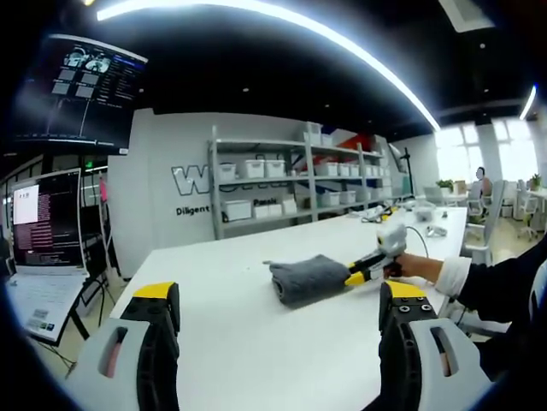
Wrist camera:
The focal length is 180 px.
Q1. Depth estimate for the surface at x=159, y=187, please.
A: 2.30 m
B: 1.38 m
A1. A: 2.30 m

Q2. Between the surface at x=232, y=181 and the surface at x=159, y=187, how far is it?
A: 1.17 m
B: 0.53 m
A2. A: 1.17 m

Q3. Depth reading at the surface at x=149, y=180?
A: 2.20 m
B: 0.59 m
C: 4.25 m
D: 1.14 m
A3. A: 2.20 m

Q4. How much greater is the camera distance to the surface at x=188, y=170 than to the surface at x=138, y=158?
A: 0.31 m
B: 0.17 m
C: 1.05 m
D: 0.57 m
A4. D: 0.57 m

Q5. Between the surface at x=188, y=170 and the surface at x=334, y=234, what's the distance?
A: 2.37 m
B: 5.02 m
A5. A: 2.37 m

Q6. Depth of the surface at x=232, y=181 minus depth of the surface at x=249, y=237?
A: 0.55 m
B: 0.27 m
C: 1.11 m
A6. C: 1.11 m

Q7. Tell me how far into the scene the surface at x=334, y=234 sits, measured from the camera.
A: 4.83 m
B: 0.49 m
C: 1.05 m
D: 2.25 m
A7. C: 1.05 m

